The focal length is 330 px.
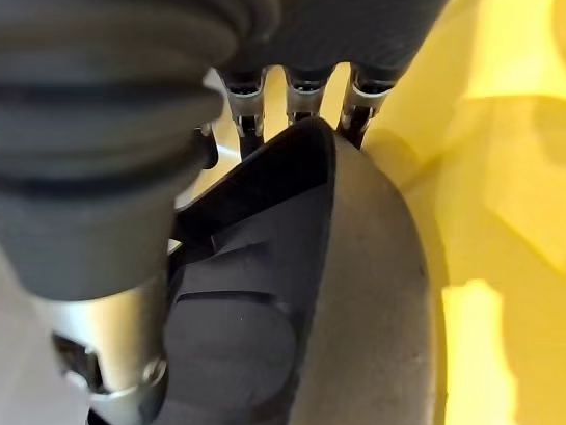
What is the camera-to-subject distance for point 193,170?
6.8 centimetres

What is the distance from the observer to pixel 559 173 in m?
0.121

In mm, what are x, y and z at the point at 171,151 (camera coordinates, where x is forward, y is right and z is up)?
(61, -20, 11)

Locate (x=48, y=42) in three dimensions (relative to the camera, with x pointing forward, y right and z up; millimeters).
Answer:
(42, -29, 21)

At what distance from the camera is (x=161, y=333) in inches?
3.34

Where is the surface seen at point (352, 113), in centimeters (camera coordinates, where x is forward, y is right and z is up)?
(13.6, 2.9, 4.1)

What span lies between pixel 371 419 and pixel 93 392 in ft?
0.232

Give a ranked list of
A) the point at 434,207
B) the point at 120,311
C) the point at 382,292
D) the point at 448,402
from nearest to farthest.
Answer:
the point at 120,311 → the point at 382,292 → the point at 448,402 → the point at 434,207

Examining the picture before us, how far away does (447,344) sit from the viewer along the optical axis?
12.9 cm

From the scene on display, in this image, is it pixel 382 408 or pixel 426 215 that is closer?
pixel 382 408

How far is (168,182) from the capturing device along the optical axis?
6.3 centimetres

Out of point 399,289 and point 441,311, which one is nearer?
point 399,289

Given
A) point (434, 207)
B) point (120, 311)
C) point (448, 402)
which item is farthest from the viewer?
point (434, 207)

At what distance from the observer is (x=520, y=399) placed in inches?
4.27

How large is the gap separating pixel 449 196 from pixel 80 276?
0.142 meters

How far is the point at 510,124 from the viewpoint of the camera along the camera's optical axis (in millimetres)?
138

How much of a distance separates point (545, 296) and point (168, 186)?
128 millimetres

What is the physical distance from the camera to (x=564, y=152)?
0.122m

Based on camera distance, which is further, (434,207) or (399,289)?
(434,207)

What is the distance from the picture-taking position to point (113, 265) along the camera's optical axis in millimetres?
66

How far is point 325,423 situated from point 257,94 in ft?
0.378

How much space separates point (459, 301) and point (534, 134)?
7.3cm
